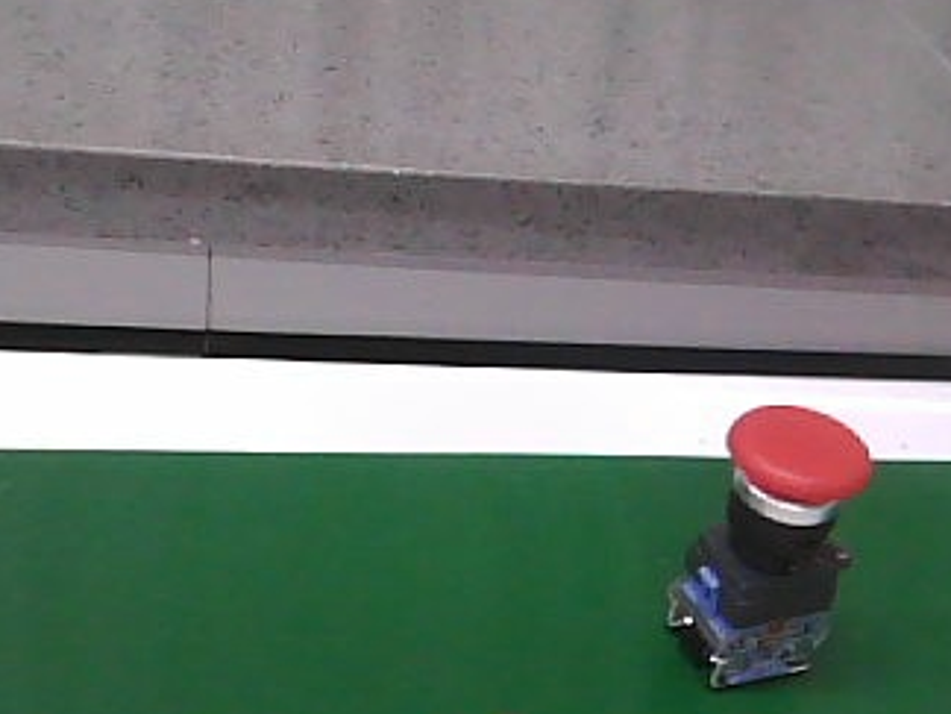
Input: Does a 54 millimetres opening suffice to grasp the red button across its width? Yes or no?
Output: yes
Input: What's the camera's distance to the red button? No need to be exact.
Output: 371 millimetres
